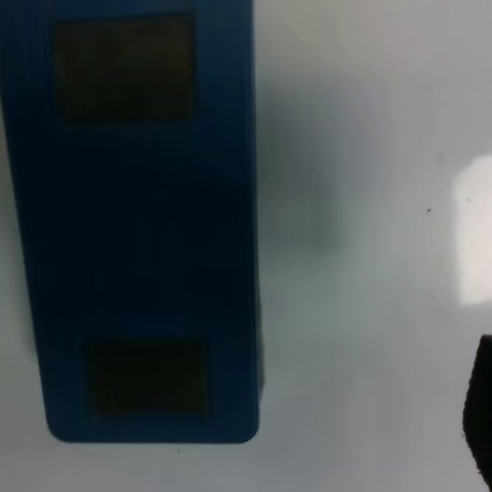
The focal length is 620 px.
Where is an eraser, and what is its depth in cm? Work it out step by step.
Pixel: (136, 227)
Endpoints: (18, 224), (256, 218)
Apparent span = sqrt((256 - 18)**2 + (224 - 218)**2) = 238 px
Real span ~ 5.2 cm
Distance = focal length * real span / apparent span = 620 * 5.2 / 238 = 13.5 cm
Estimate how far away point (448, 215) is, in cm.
15.6
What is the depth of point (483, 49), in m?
0.14
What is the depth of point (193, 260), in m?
0.14
